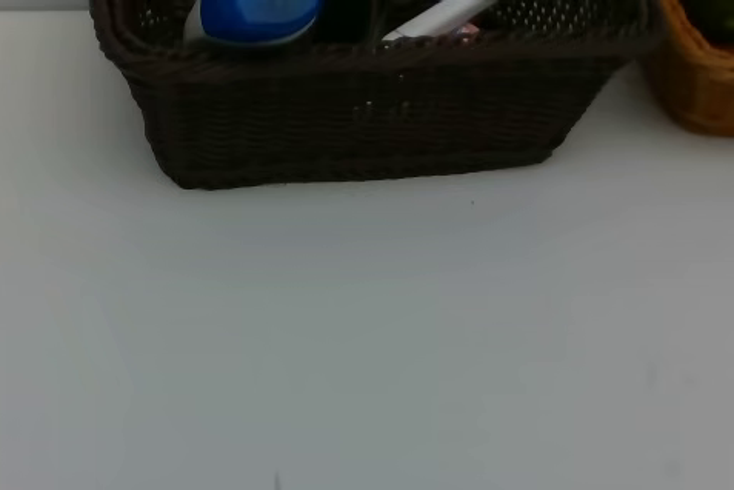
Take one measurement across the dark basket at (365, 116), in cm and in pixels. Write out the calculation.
Physical span ~ 25.0 cm
Edges: (131, 94), (596, 94)
Apparent span = 596 - 131 = 465 px
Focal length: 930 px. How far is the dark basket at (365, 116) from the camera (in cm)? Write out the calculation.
Depth = focal length * physical span / apparent span = 930 * 25.0 / 465 = 50.0 cm
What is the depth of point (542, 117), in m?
0.521
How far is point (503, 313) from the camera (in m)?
0.498
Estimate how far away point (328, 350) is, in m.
0.478
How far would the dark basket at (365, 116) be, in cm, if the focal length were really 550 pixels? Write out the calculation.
Depth = focal length * physical span / apparent span = 550 * 25.0 / 465 = 29.6 cm
